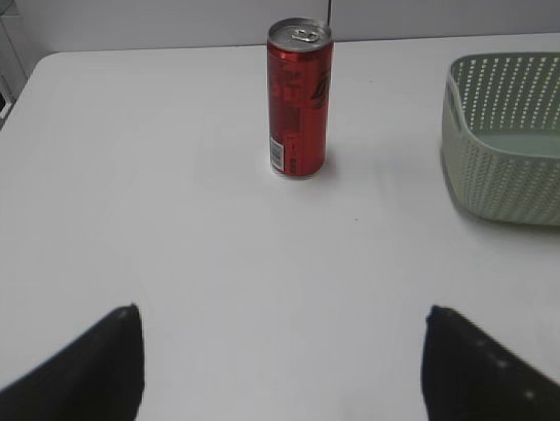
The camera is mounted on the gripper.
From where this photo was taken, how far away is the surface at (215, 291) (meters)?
It's roughly 0.414 m from the lens.
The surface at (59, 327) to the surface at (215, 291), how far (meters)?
My estimate is 0.123 m.
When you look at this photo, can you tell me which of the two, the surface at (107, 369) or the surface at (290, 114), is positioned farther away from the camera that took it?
That's the surface at (290, 114).
